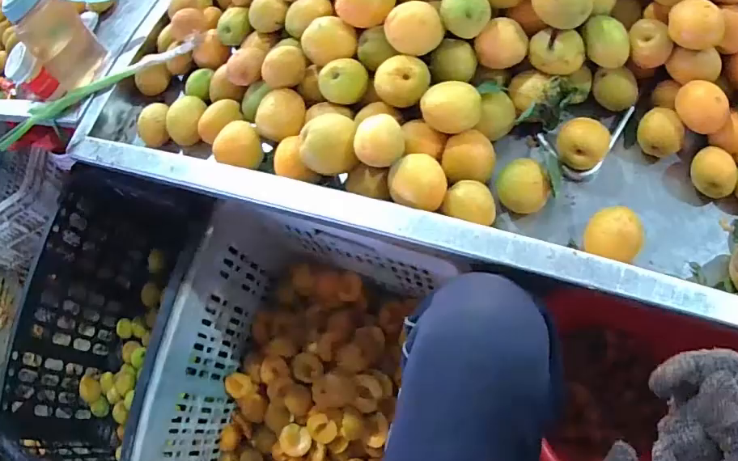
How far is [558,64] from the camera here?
1.293 ft

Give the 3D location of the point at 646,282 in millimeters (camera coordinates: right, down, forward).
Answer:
(201, 36, 322)

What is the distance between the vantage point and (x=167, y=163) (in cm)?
46.1

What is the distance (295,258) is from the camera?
811 millimetres

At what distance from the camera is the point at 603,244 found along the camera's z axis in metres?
0.356

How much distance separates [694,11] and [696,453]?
362 millimetres

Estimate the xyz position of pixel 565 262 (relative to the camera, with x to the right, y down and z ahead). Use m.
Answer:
(0.143, 0.023, 0.343)

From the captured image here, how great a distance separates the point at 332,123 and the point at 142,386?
441 millimetres

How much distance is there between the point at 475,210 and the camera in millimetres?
391

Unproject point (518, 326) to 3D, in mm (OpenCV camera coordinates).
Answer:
(101, 65, 323)

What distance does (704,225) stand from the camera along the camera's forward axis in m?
0.378

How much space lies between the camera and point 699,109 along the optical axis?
0.363 m

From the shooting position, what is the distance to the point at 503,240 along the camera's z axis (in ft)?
1.179

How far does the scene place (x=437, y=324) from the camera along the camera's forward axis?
337 mm

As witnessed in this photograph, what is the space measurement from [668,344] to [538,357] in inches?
20.87
